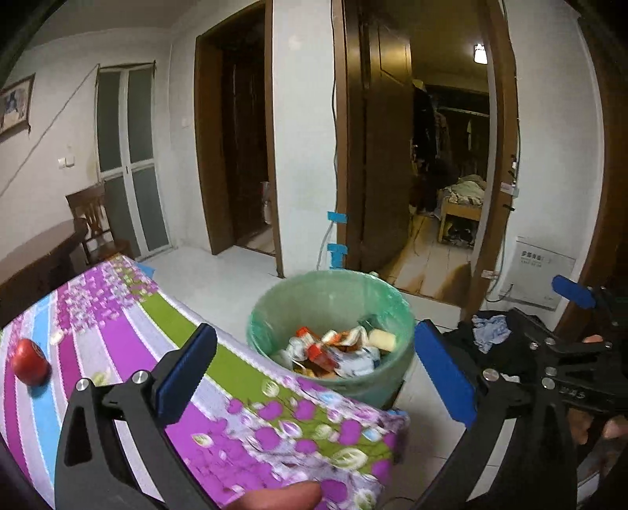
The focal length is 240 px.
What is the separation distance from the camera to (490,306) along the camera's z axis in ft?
3.445

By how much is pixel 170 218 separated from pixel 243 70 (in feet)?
5.936

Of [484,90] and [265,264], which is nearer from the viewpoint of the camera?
[265,264]

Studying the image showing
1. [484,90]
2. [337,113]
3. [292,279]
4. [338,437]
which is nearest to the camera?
[338,437]

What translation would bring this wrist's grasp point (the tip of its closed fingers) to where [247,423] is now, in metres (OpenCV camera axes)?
(-0.064, 0.117, 0.050)

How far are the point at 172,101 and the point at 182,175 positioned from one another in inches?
32.78

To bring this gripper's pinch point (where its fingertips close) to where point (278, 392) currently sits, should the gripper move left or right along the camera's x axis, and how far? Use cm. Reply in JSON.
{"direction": "left", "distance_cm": 3.8}

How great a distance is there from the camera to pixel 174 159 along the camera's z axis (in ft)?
6.645

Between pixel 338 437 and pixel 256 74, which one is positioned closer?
pixel 338 437

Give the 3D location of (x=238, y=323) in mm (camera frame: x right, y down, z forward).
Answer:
(-474, 382, 1379)

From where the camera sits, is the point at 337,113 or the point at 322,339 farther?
the point at 337,113

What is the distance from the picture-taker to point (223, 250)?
7.625 ft

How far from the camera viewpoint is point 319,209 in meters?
1.422

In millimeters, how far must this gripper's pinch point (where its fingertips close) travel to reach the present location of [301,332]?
334

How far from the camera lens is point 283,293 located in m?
0.428

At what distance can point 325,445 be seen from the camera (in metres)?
0.162

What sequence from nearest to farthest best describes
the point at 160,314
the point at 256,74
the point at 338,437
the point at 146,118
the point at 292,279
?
1. the point at 338,437
2. the point at 160,314
3. the point at 292,279
4. the point at 146,118
5. the point at 256,74

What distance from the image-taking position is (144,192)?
6.431 ft

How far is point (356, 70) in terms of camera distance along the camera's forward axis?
104.1 centimetres

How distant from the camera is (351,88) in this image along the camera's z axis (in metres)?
1.057

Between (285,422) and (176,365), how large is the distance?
0.162 metres

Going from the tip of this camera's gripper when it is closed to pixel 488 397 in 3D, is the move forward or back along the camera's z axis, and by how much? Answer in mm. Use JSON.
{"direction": "back", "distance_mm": 80}

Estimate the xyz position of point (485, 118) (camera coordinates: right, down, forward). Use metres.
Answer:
(2.895, -2.441, 2.828)

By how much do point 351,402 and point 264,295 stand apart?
0.233m

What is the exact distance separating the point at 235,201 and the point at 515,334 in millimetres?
2584

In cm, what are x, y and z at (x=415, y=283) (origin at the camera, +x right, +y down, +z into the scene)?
(76.0, 17.1, 174.7)

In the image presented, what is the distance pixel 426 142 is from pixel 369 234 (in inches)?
52.59
